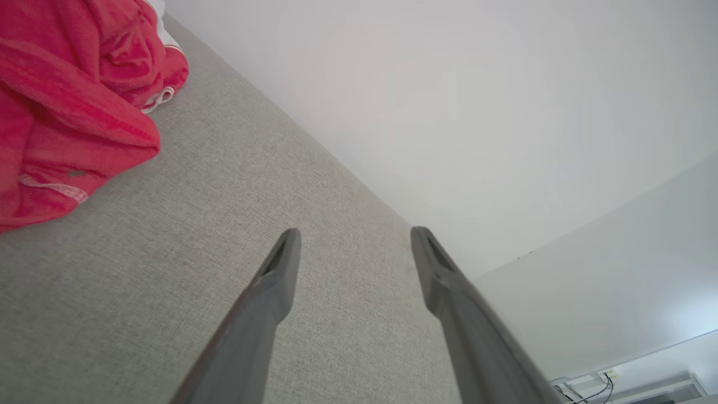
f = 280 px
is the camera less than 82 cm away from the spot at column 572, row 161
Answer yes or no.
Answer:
yes
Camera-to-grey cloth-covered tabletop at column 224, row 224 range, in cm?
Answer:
20.5
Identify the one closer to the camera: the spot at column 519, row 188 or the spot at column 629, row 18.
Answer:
spot at column 629, row 18
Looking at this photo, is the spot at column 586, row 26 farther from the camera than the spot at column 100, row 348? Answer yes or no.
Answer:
yes
